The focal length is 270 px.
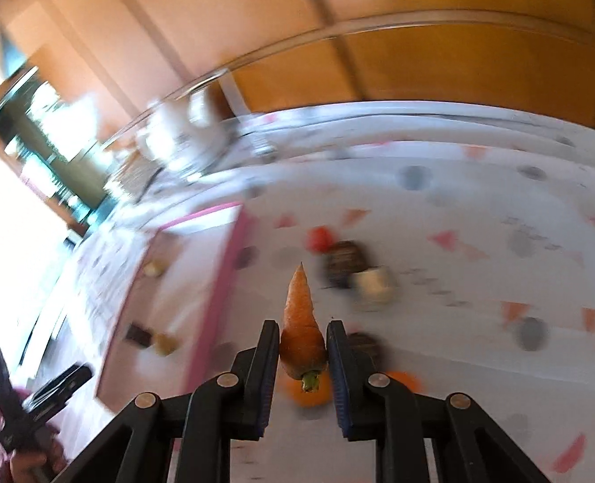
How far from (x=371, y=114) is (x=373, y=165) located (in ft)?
0.404

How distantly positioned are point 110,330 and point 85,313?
18.5cm

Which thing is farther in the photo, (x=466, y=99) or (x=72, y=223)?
(x=72, y=223)

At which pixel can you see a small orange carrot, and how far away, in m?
(302, 327), 0.112 m

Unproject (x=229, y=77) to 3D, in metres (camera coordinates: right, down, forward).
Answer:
(-0.137, -0.330, 0.464)

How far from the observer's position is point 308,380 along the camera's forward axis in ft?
0.329

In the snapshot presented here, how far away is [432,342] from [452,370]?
0.095 ft

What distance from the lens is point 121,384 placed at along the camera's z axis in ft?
0.920

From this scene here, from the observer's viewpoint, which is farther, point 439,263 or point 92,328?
point 92,328

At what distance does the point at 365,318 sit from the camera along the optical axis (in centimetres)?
21.9

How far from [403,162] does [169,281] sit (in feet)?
1.127

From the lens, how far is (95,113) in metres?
0.849

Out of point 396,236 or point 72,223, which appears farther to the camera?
point 72,223

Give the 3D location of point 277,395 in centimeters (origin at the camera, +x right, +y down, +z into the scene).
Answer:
(-1.7, 13.0, 20.5)

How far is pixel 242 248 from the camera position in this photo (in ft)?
1.074

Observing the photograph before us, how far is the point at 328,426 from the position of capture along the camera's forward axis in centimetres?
17.3

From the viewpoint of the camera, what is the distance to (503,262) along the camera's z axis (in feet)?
0.621

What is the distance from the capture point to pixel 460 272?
0.205 m
